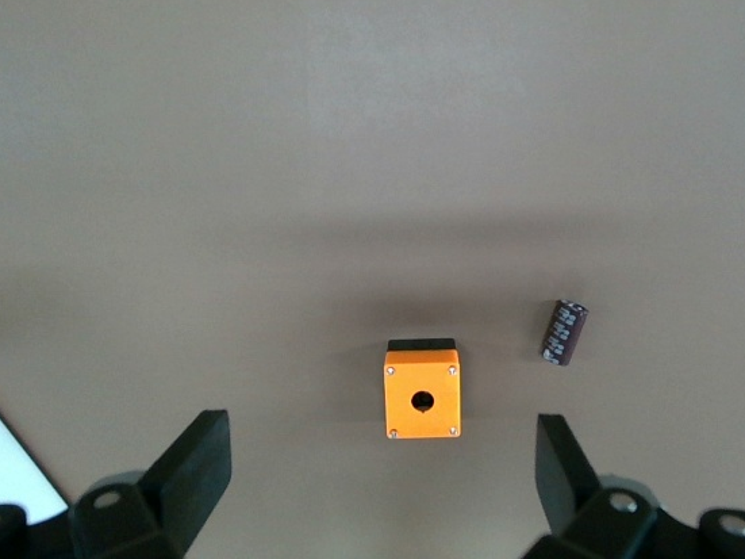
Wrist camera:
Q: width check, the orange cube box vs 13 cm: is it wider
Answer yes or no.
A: No.
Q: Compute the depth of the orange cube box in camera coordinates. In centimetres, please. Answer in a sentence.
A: The depth of the orange cube box is 49.6 cm.
